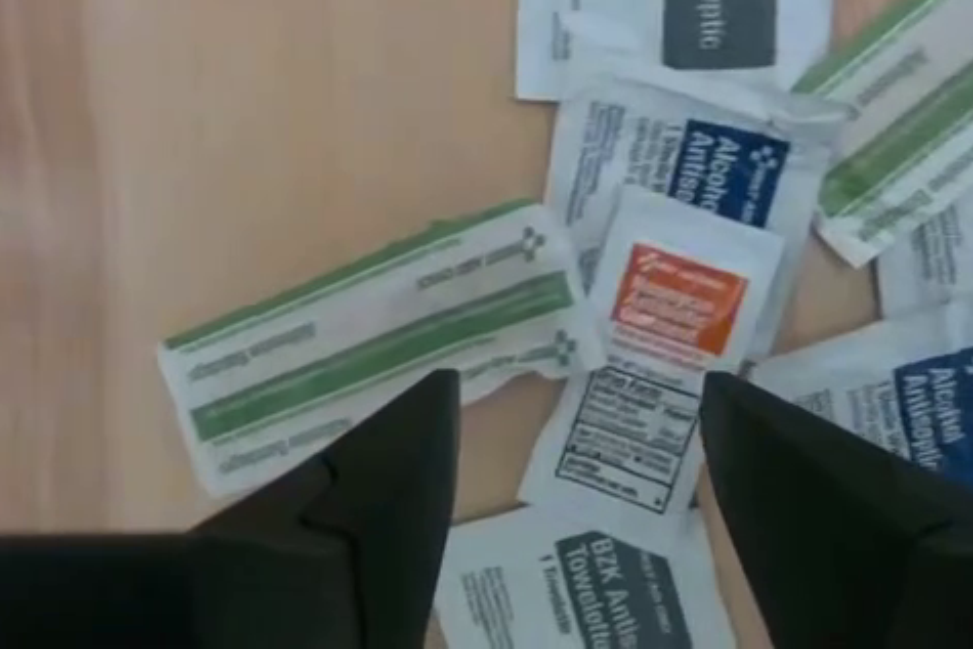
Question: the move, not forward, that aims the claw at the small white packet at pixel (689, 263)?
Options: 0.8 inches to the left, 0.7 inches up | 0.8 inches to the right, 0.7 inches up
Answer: 0.8 inches to the right, 0.7 inches up

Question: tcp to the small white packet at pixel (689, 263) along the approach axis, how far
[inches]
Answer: 0.7 inches.

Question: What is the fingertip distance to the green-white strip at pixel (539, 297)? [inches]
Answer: 0.9 inches.

